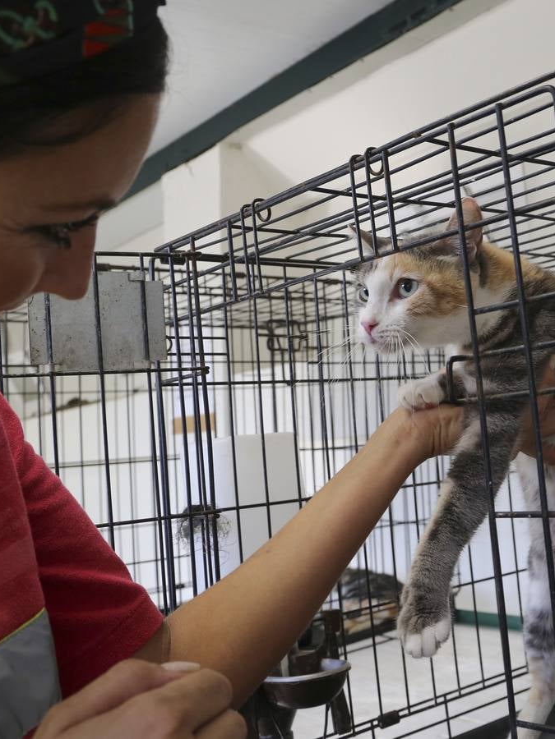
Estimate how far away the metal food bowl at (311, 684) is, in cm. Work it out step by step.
Edge pixels: (266, 696), (350, 668)
Physical size ≈ 12.9 cm
Apparent size = √((350 - 266)² + (696 - 668)²) = 89 px
Focal length ≈ 740 px
Distance = focal length · physical size / apparent size = 740 · 12.9 / 89 = 107.3 cm
